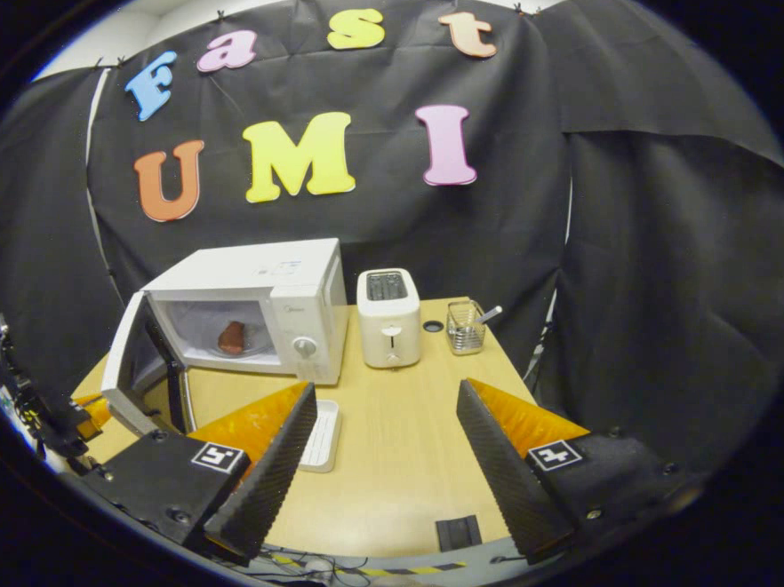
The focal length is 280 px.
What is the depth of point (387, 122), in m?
0.77
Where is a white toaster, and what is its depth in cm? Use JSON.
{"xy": [386, 288], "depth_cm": 60.1}
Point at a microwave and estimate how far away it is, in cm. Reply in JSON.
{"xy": [244, 310], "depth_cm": 70.6}
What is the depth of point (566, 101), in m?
0.58
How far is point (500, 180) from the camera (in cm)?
79.0
